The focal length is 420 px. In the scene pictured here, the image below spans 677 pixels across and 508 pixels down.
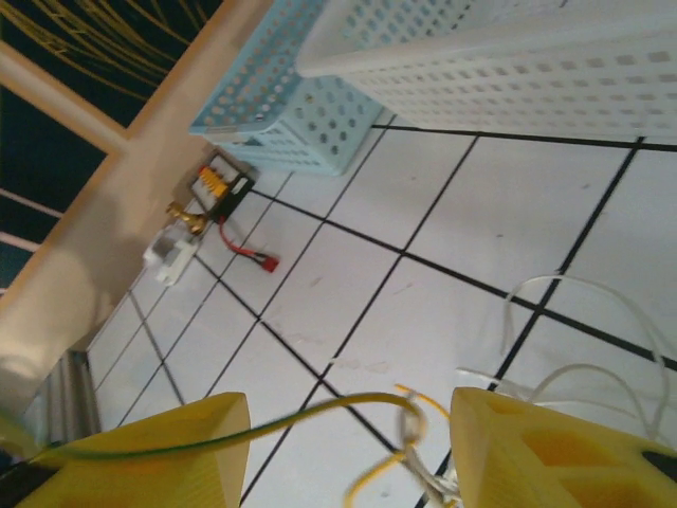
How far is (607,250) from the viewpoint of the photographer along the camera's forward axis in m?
0.20

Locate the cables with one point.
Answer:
(413, 418)

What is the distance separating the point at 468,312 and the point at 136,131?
1.840ft

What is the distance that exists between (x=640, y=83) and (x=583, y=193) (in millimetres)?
67

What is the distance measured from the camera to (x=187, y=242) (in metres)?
0.49

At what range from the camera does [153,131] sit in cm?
61.2

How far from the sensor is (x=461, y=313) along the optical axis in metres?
0.23

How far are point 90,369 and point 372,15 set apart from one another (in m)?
0.52

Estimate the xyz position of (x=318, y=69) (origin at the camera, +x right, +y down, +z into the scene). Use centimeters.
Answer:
(-1.2, -11.6, 25.5)

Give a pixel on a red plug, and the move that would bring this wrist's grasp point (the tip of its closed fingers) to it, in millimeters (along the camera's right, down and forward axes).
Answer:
(266, 261), offset (-66, -31, 279)

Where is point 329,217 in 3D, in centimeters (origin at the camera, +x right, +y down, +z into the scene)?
(-0.7, -3.5, 35.8)

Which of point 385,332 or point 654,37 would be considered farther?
point 385,332

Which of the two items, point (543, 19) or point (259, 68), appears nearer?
point (543, 19)

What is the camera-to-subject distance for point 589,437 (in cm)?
6.7

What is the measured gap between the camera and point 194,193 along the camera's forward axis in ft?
1.82

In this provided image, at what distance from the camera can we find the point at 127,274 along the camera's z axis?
64.7 cm

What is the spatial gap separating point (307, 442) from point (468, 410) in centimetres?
19.9

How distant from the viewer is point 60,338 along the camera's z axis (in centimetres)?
62.1

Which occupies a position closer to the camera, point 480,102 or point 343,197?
point 480,102
